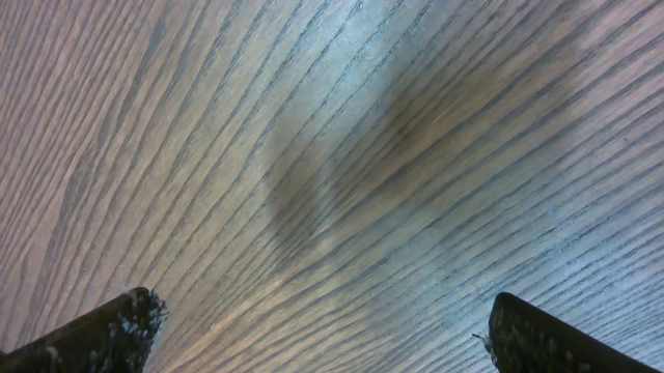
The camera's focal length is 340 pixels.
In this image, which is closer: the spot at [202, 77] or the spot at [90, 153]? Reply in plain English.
It's the spot at [202, 77].
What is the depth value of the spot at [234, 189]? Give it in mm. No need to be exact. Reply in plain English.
168 mm, roughly.
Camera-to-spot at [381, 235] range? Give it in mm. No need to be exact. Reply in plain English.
Estimated at 157 mm.
